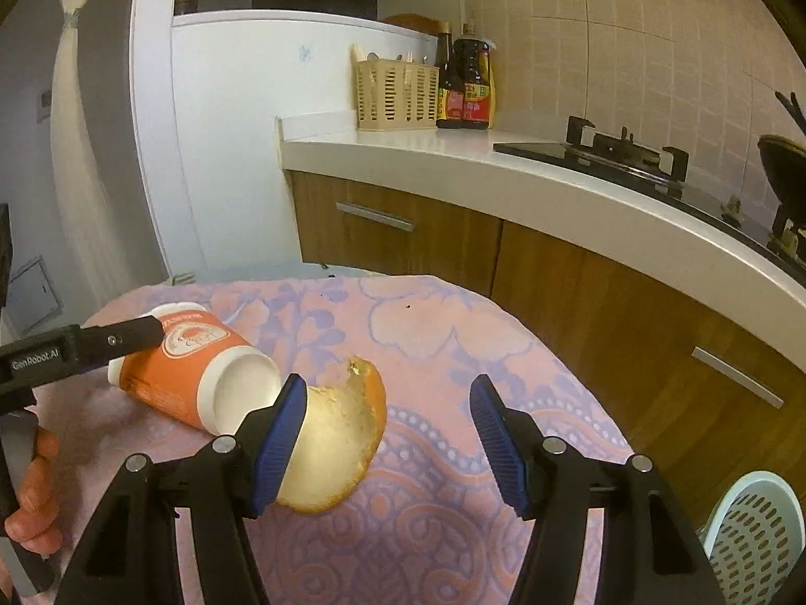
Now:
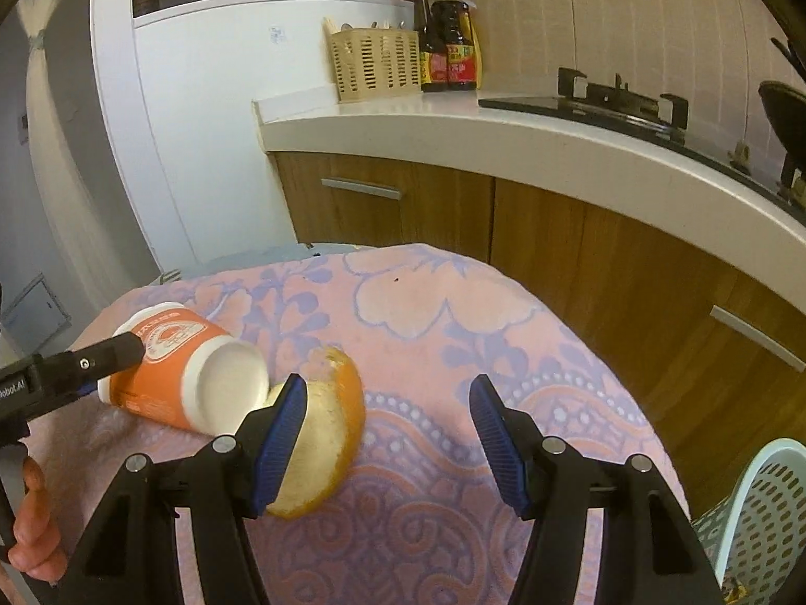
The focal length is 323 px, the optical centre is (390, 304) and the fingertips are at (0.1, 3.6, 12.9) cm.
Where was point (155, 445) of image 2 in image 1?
[164, 439]
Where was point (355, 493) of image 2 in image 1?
[366, 494]
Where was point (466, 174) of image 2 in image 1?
[476, 213]
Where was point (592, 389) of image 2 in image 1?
[580, 414]
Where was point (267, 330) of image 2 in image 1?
[284, 341]
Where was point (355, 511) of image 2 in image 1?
[365, 510]
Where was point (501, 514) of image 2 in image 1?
[500, 516]
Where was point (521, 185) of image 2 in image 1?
[526, 228]
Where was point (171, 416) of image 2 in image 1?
[184, 412]
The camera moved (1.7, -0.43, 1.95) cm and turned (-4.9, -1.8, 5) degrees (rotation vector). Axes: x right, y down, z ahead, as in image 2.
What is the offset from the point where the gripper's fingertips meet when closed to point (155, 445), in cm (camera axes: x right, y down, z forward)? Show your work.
Match in image 1: (164, 439)
Lens distortion: too large to triangulate
Estimated depth ≈ 15.1 cm
Right of the camera ≈ -15.0 cm
Down from the camera ≈ 9.1 cm
Offset = (right, down, depth) - fingertips = (-15.0, 9.1, 15.1) - (0.1, 3.6, 12.9) = (-15.1, 5.5, 2.2) cm
Between the fingers? no
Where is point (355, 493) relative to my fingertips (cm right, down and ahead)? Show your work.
Match in image 1: (366, 494)
Lens distortion: too large to triangulate
Estimated depth ≈ 13.0 cm
Right of the camera ≈ -1.6 cm
Down from the camera ≈ 8.8 cm
Offset = (right, down, depth) - fingertips = (-1.6, 8.8, 13.0) - (0.1, 3.6, 12.9) = (-1.7, 5.2, 0.1) cm
Between the fingers? no
